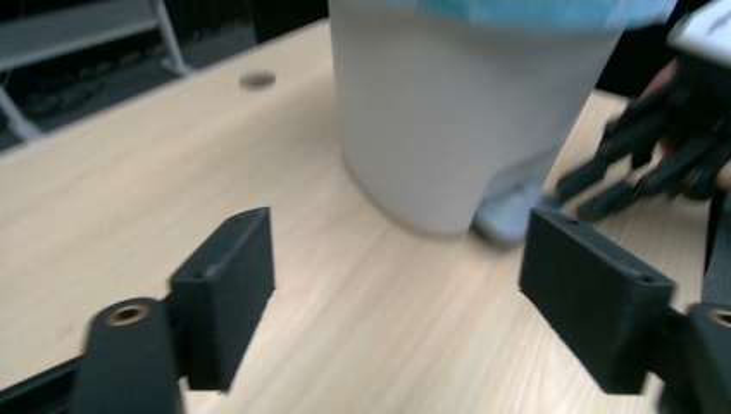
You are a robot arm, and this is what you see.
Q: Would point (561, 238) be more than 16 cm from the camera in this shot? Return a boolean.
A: False
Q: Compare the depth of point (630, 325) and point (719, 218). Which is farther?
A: For point (630, 325) versus point (719, 218), the deeper object is point (719, 218).
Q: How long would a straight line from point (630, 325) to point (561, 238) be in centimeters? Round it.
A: Point (630, 325) and point (561, 238) sit about 2 cm from each other.
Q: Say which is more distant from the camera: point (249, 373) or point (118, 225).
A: Of point (249, 373) and point (118, 225), the one sitting further away is point (118, 225).
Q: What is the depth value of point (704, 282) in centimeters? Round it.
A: In this image, the depth of point (704, 282) is roughly 28 cm.
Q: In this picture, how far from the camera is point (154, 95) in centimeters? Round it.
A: Point (154, 95) is at a depth of 48 cm.
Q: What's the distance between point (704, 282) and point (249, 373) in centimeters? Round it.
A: The distance separating point (704, 282) and point (249, 373) is roughly 34 cm.
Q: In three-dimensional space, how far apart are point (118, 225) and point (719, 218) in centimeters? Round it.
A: The estimated distance from point (719, 218) to point (118, 225) is 53 cm.
